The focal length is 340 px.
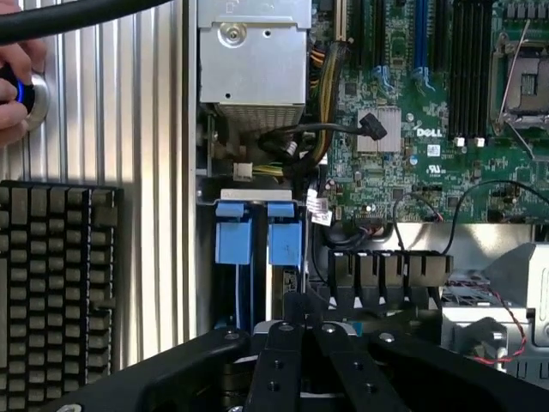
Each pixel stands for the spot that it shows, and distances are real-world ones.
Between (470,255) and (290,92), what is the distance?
0.958 ft

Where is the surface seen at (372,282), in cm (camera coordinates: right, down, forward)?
(8.2, 6.1, 27.9)

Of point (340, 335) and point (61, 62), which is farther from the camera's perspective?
point (61, 62)

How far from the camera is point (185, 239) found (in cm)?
36.4

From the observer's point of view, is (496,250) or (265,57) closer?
(265,57)

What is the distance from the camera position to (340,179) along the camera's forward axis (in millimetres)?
350

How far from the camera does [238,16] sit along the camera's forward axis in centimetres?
19.3

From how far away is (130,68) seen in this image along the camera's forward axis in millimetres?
358

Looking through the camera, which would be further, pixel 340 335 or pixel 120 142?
pixel 120 142

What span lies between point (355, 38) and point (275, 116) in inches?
6.76

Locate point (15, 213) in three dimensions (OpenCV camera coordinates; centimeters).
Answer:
(-25.6, 0.4, 33.1)

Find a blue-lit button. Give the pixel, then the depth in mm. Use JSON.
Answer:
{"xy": [21, 98], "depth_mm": 333}

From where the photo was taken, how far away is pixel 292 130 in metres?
0.261

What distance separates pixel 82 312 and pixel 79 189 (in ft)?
0.411

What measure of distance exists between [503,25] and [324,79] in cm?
22.5

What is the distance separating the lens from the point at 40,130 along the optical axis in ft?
1.192

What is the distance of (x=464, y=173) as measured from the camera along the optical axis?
35.1cm

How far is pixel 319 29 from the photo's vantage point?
33.7 centimetres
